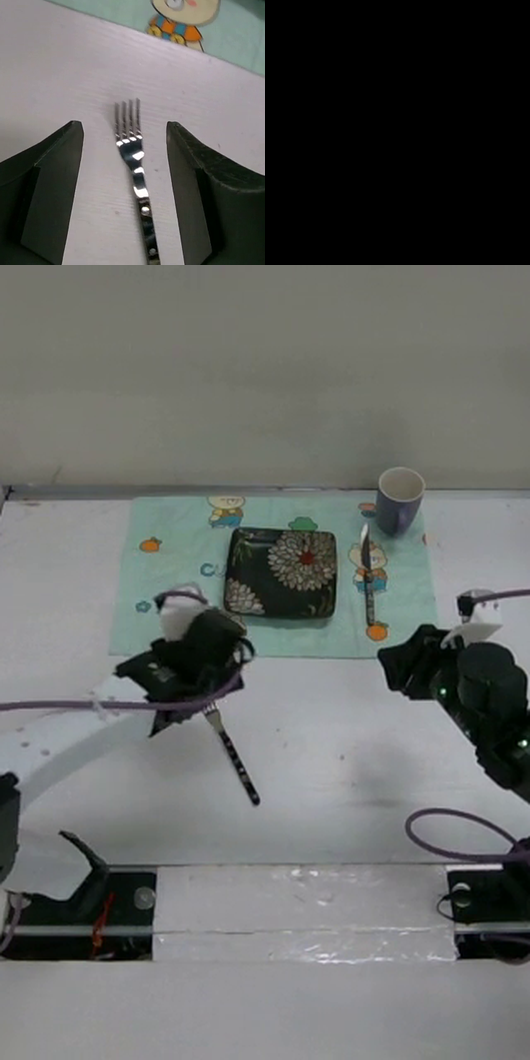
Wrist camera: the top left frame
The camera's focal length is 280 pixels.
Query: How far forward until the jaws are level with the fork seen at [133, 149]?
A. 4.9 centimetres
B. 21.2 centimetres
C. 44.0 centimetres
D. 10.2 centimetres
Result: A
